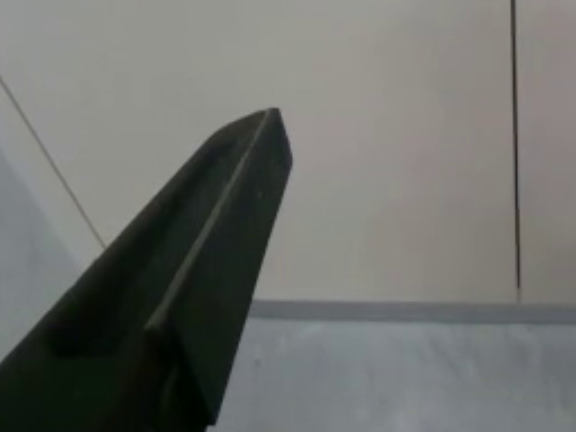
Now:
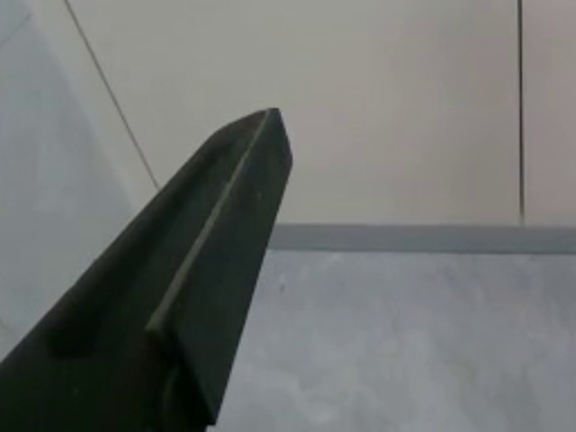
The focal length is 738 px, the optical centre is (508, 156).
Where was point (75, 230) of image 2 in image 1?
[16, 322]
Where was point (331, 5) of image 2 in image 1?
[299, 78]
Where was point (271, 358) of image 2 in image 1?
out of view
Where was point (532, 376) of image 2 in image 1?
out of view
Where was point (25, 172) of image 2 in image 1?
out of view
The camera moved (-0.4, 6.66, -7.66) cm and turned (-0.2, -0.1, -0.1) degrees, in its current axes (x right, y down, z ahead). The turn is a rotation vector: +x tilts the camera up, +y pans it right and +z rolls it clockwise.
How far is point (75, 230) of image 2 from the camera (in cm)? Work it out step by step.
Same point in image 1: (16, 322)
Lens distortion: too large to triangulate
Depth ≈ 69.0 cm
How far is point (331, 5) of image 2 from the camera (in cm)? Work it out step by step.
Same point in image 1: (299, 78)
Lens distortion: small
With the camera's turn undone = (299, 78) rotated by (0.2, 0.1, 0.1) degrees = (300, 75)
Disparity in y = 75 - 5 = 70 px
Pixels from centre = 75 - 156 = -81 px
Depth = (focal length · move down - pixels from centre · move ahead) / disparity = (738 · 6.66 - (-81) · (-7.66)) / 70 = (4915.08 - 620.46) / 70 = 4294.62 / 70 = 61.4 cm
